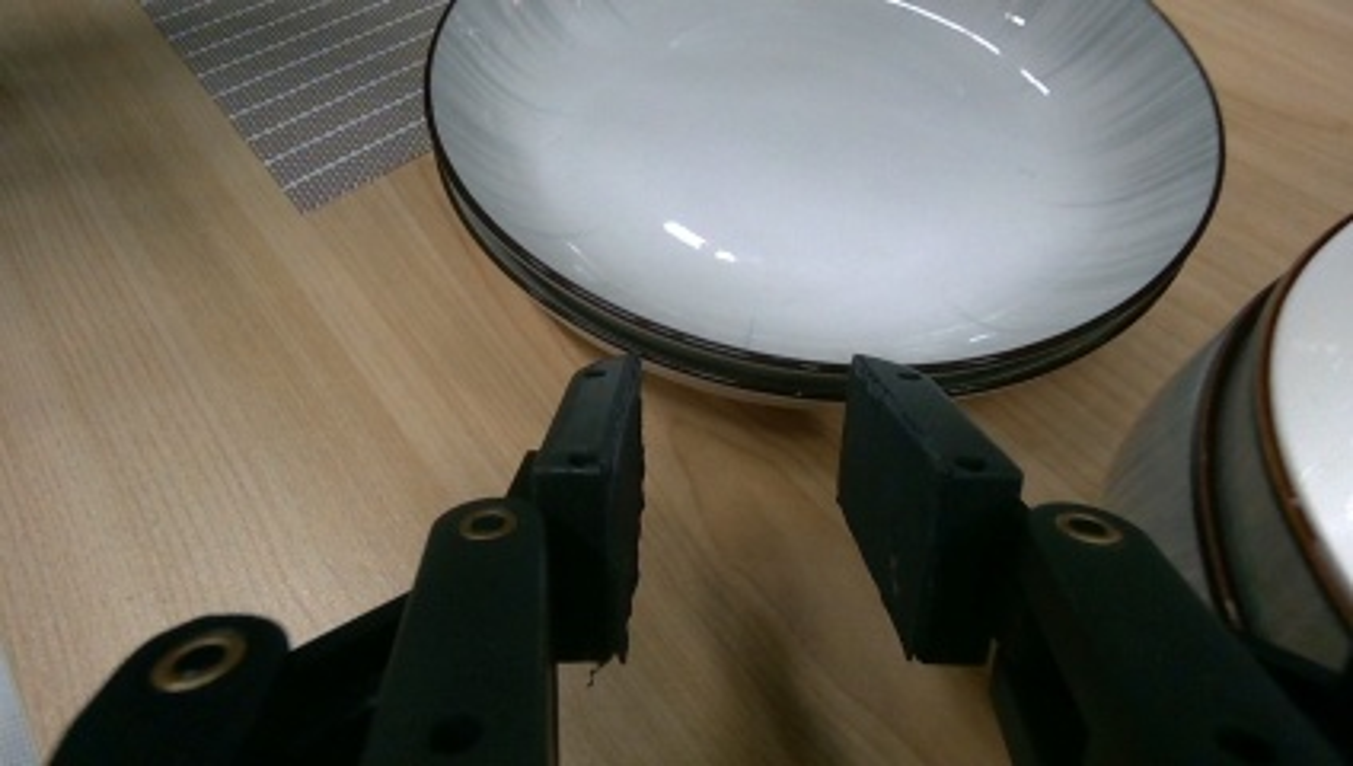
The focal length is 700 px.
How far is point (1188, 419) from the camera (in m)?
0.086
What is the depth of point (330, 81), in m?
0.214
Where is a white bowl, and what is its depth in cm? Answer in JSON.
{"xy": [786, 183], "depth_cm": 18.2}
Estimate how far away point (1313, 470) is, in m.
0.067
